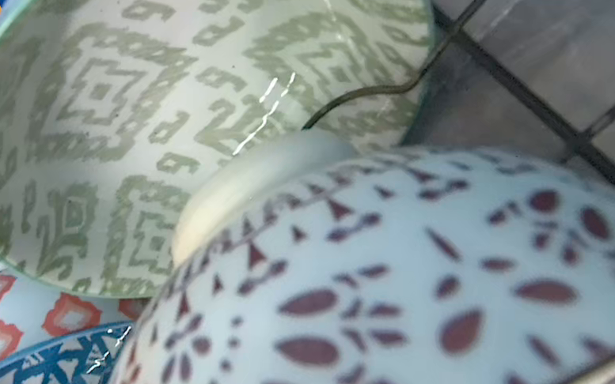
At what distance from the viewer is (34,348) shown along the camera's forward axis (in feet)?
0.483

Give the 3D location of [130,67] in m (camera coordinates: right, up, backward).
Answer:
(-0.055, 0.036, -0.154)

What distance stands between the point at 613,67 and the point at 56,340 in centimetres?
15.9

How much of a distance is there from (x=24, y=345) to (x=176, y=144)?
75 millimetres

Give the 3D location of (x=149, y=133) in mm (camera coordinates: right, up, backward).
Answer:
(-53, 18, -168)

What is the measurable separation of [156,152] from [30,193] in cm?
4.8

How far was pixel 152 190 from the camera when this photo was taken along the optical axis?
0.567ft

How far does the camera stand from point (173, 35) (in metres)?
0.154

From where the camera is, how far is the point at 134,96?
0.160 meters

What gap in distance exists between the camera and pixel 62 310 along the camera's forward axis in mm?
157

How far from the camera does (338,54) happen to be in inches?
6.24

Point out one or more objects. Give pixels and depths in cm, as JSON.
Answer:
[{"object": "pale green patterned bowl", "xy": [174, 91], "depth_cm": 16.7}]

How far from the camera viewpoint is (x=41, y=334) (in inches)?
5.87

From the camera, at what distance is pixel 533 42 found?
5.81 inches

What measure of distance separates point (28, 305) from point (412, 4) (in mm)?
136
